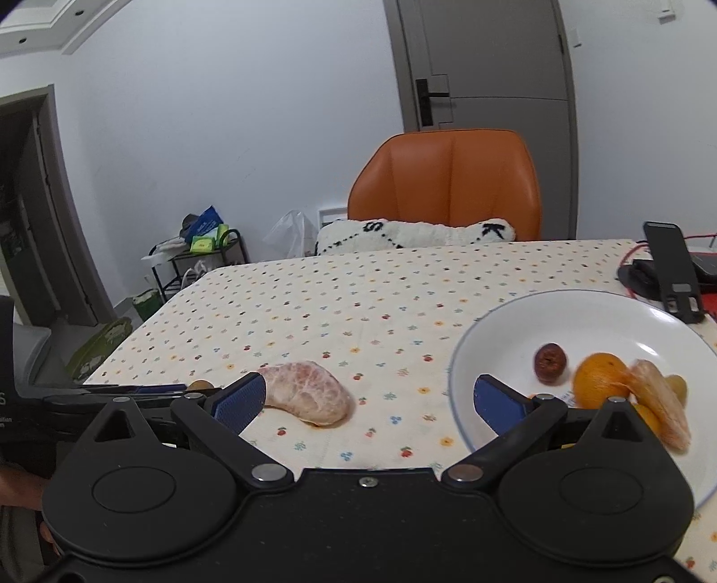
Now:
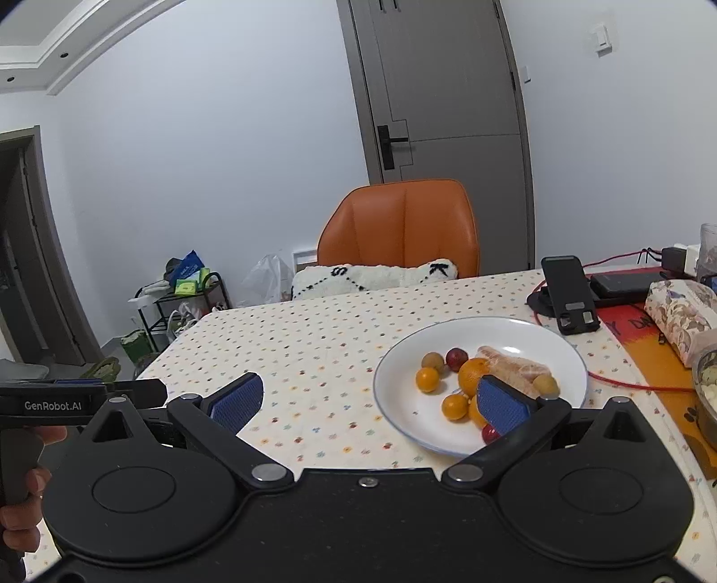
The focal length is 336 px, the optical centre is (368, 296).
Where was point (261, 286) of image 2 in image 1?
[284, 243]
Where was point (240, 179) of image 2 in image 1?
[265, 131]
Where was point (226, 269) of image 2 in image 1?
[246, 226]
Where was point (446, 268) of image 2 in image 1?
[502, 229]
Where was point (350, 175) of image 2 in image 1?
[384, 129]
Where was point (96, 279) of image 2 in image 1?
[110, 237]
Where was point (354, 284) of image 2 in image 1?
[391, 242]
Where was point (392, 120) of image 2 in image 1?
[432, 74]
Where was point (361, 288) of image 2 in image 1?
[399, 247]
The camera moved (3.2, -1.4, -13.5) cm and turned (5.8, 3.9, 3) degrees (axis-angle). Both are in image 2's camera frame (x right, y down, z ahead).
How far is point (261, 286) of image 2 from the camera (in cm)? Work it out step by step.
Same point in image 1: (284, 243)
Lens distortion: small
Without the rotation = (284, 243) rotated by (-5.8, -3.9, -3) degrees = (258, 282)
Parallax in y = 282 − 286 = -4 px, too small to triangulate
Depth by eye ≈ 173.1 cm
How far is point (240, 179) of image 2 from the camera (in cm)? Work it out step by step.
Same point in image 1: (265, 131)
Lens distortion: too large to triangulate
Depth by eye ≈ 175.1 cm
